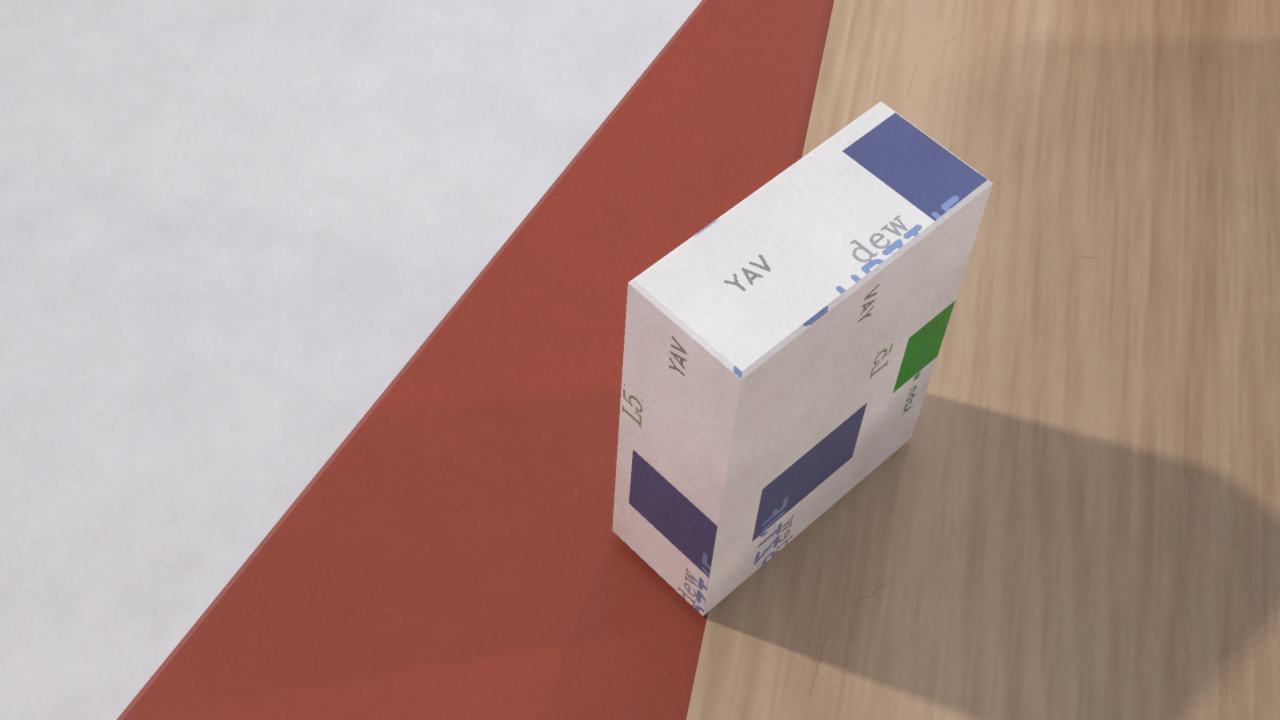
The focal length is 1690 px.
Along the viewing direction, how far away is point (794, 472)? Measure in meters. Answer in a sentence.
Point (794, 472) appears at a camera distance of 0.325 m.
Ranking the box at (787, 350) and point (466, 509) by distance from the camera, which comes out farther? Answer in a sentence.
Given the box at (787, 350) and point (466, 509), the farther one from the lens is point (466, 509).
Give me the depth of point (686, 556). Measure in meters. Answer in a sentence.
From the viewpoint of this photo, point (686, 556) is 0.330 m away.
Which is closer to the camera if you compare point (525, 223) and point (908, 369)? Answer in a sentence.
Of the two, point (525, 223) and point (908, 369), the one nearest the camera is point (908, 369).
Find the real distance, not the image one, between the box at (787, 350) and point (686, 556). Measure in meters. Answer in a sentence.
A straight line from the box at (787, 350) to point (686, 556) would be 0.066 m long.
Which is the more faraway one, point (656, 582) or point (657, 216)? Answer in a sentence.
Of point (656, 582) and point (657, 216), the more remote from the camera is point (657, 216).
